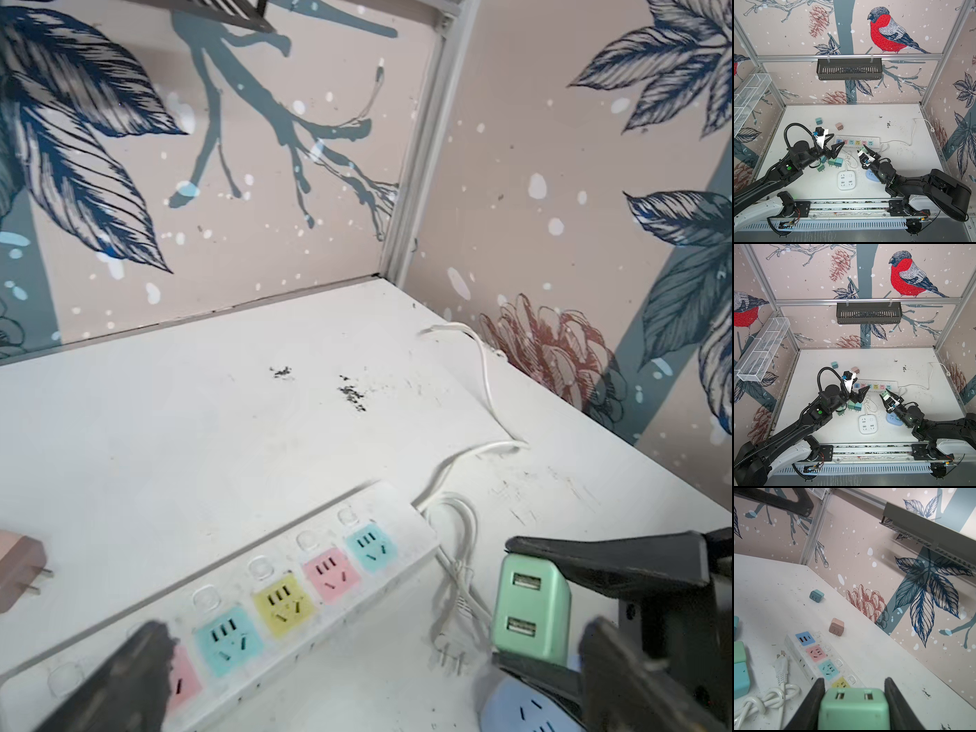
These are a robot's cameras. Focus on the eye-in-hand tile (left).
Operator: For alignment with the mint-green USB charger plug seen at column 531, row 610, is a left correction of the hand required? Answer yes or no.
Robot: No.
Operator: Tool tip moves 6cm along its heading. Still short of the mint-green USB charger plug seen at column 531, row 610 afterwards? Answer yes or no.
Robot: Yes.
